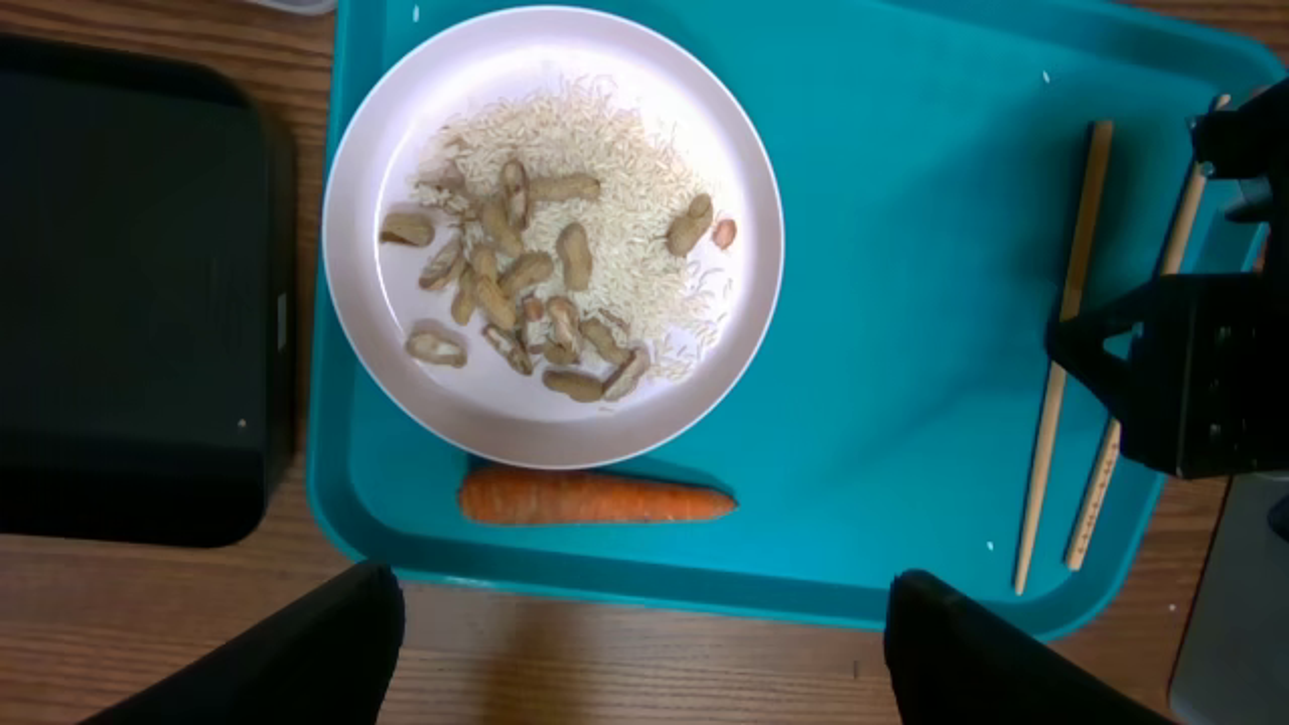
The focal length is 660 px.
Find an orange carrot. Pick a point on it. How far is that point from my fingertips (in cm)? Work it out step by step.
Where the fingertips would meet: pixel (639, 595), depth ≈ 9.5 cm
Orange carrot: pixel (512, 496), depth ≈ 28.7 cm
Forward = object depth - fingertip depth = 28.7 - 9.5 = 19.2 cm
Right of the fingertips ≈ -5.8 cm
Down from the fingertips ≈ 2.4 cm
Straight-line distance = sqrt(forward^2 + right^2 + down^2) = sqrt(19.2^2 + (-5.8)^2 + 2.4^2) = 20.2 cm
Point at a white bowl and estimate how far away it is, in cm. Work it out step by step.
Position in the image: (520, 49)
Edge pixels: (323, 237), (782, 237)
Apparent size = 782 - 323 = 459 px
Real size ≈ 18.5 cm
Distance = focal length * real size / apparent size = 660 * 18.5 / 459 = 26.6 cm
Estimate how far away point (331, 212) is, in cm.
25.3
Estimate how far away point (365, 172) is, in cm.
25.7
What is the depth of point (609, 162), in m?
0.27
